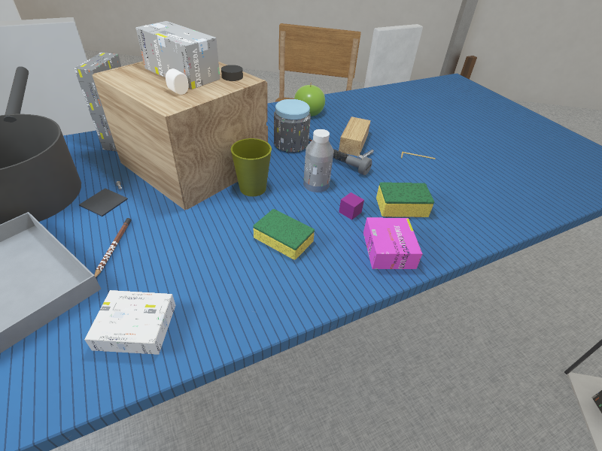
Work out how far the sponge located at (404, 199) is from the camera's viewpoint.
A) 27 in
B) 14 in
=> A
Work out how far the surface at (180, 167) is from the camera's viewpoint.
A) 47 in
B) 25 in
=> B
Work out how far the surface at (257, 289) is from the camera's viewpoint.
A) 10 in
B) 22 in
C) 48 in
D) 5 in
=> B
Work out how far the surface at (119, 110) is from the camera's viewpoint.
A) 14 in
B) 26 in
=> B
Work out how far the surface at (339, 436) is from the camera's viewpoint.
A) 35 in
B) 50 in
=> B
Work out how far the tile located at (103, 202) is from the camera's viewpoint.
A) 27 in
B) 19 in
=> A
